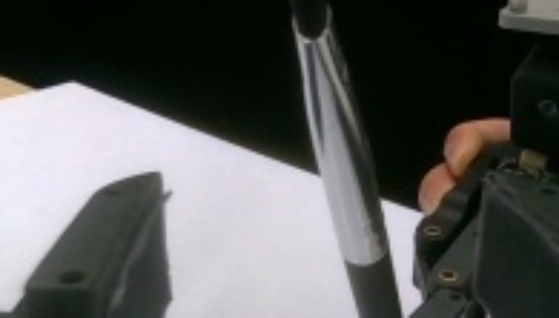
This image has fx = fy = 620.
1. Need the closer of point (210,290) and the slim makeup brush at (339,164) to the camera.
The slim makeup brush at (339,164)
2. Next, the distance between the slim makeup brush at (339,164) and point (210,290).
Around 26.1 centimeters
3. What depth does the camera see point (402,282) at?
Around 39.8 centimeters
4. does point (425,61) sit closer to the lens than point (339,187) does
Nope
5. How far apart are point (87,253) and point (124,141) in real space, point to point?
Around 42.0 centimeters
